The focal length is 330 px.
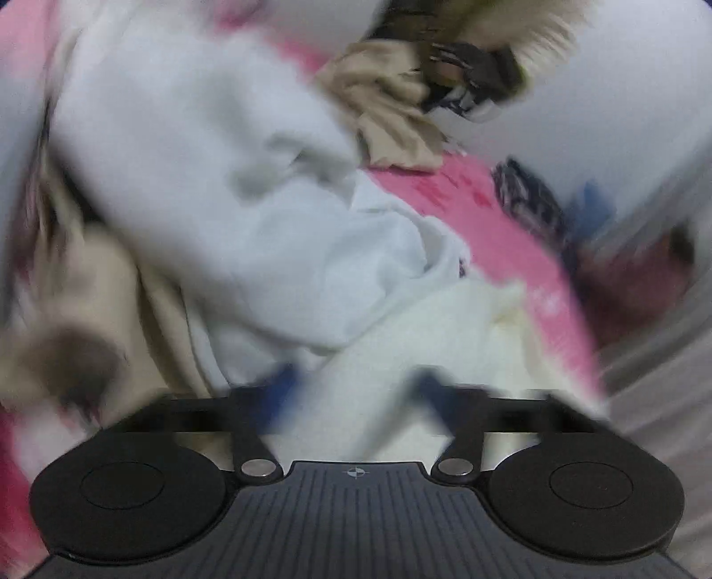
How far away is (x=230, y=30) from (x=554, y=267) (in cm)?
101.6

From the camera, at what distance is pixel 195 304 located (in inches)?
5.69

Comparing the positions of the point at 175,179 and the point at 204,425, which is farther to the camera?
the point at 175,179

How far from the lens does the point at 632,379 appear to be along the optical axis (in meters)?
1.077

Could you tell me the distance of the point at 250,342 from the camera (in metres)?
0.150

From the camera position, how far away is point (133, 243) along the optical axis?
12.4 cm

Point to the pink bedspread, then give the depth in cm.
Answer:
[503, 232], 65.9 cm

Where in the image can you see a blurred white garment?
[249, 214]

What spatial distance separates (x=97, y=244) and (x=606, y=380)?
1.744 m

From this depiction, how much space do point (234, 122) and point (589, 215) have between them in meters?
1.949

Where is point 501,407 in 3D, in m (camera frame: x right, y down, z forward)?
(0.041, 0.033, 0.086)

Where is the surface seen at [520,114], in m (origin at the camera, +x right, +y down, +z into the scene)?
(0.806, -0.873, 1.335)

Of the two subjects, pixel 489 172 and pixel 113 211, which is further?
pixel 489 172

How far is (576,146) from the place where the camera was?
4.466ft

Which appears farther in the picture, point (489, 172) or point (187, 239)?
point (489, 172)

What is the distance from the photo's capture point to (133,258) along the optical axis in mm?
130

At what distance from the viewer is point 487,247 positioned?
1.863 ft

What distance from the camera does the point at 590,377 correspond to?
545 millimetres

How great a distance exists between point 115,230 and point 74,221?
0.023 meters
